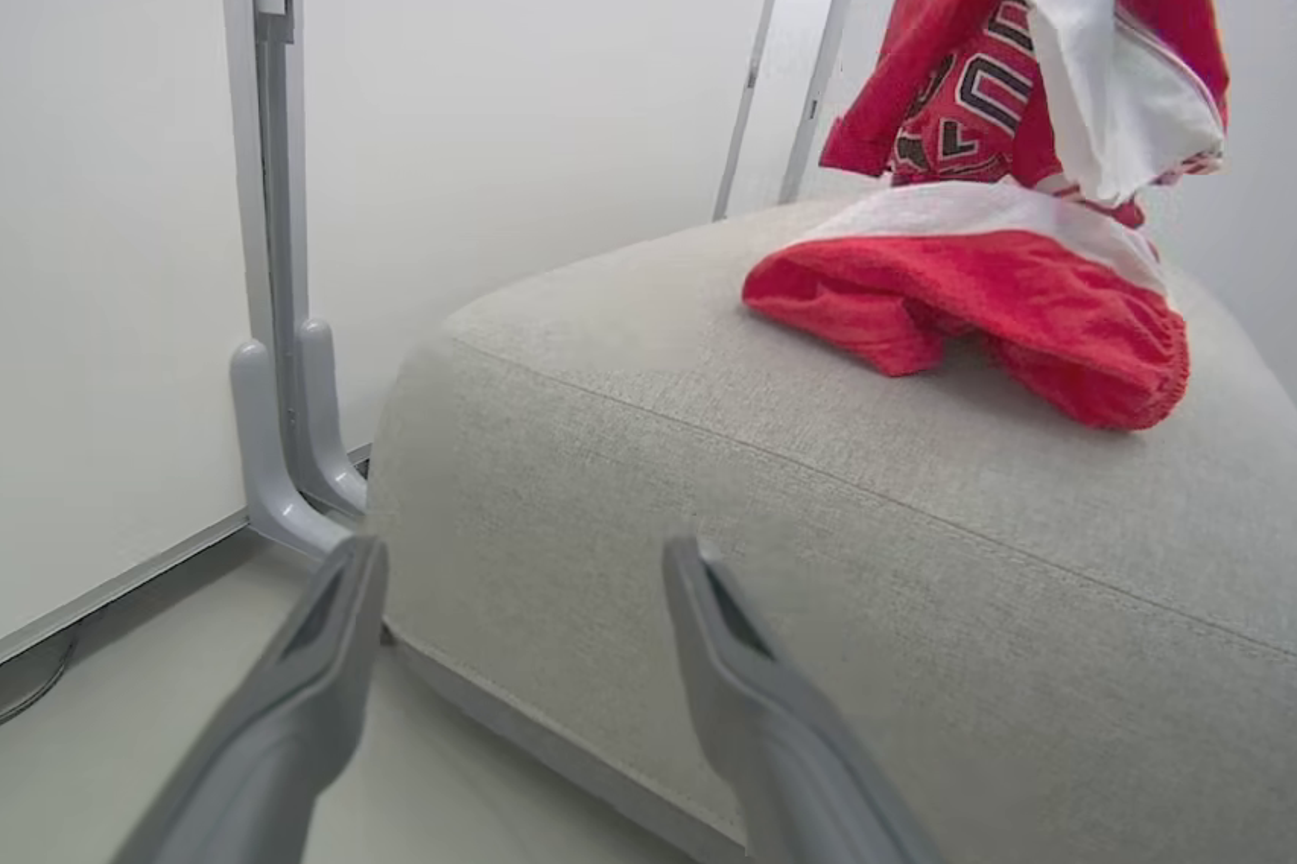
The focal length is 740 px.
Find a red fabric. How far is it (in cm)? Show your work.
Pixel: (885, 294)
Opposite edges: (768, 256), (1187, 360)
Apparent span = sqrt((1187 - 768)**2 + (360 - 256)**2) = 432 px
Actual span ~ 20.1 cm
Distance = focal length * actual span / apparent span = 740 * 20.1 / 432 = 34.4 cm
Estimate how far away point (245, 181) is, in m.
0.574
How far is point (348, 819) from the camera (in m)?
0.532
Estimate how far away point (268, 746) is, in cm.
7.1
